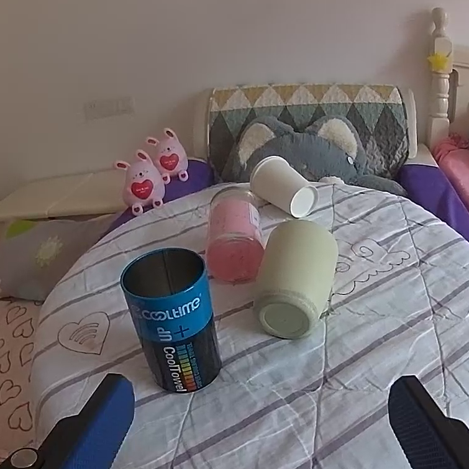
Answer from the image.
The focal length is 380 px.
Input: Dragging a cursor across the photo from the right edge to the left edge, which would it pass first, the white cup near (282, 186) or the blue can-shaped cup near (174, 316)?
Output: The white cup
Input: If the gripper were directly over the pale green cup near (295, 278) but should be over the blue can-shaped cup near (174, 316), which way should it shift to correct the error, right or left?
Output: Left
